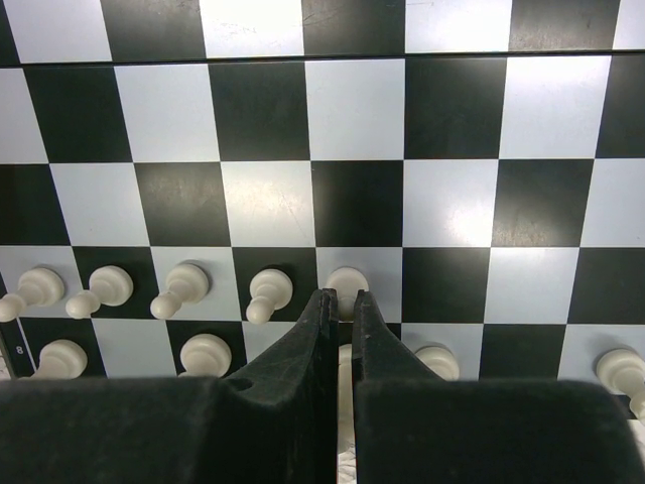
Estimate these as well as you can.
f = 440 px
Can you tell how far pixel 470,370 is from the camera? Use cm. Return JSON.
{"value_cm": 16.9}
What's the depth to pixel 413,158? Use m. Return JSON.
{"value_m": 0.144}
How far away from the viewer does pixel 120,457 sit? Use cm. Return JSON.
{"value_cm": 3.1}
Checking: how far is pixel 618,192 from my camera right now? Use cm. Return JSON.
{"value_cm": 13.7}
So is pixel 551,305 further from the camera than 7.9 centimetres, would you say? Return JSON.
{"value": true}
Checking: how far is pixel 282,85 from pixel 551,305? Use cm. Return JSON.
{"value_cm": 12.3}
